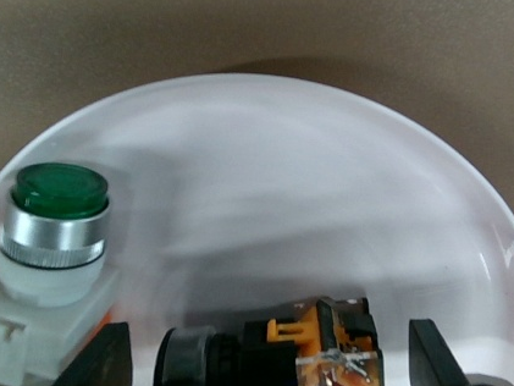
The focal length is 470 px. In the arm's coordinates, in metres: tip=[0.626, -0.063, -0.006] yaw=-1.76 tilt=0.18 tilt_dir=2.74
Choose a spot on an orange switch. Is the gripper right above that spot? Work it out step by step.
Orange switch: pixel (298, 368)
Spot straight below the gripper: (269, 329)
Offset right in the image ≈ 0.012 m
Offset up in the image ≈ 0.003 m
Image right, in the arm's axes = (cos(yaw), sin(yaw)) = (cos(-1.76), sin(-1.76)) = (-0.188, -0.982)
Image up, in the arm's axes = (-sin(yaw), cos(yaw)) = (0.982, -0.188)
Move = offset right × image right + offset up × image up = 0.012 × (-0.188, -0.982) + 0.003 × (0.982, -0.188) = (0.001, -0.012) m
Goal = tip + move = (0.626, -0.063) + (0.001, -0.012) = (0.627, -0.075) m
Length of the move = √(0.001² + (-0.012)²) = 0.012 m
Lined up (within 0.02 m)? 0.012 < 0.02, so yes
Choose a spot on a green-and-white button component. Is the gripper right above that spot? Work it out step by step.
Green-and-white button component: pixel (43, 266)
Spot straight below the gripper: (269, 329)
Offset right in the image ≈ -0.057 m
Offset up in the image ≈ 0.040 m
Image right, in the arm's axes = (cos(yaw), sin(yaw)) = (cos(-1.76), sin(-1.76)) = (-0.188, -0.982)
Image up, in the arm's axes = (-sin(yaw), cos(yaw)) = (0.982, -0.188)
Move = offset right × image right + offset up × image up = -0.057 × (-0.188, -0.982) + 0.040 × (0.982, -0.188) = (0.050, 0.048) m
Goal = tip + move = (0.626, -0.063) + (0.050, 0.048) = (0.676, -0.015) m
Length of the move = √(0.050² + 0.048²) = 0.069 m
Lined up (within 0.02 m)? 0.069 ≥ 0.02, so no
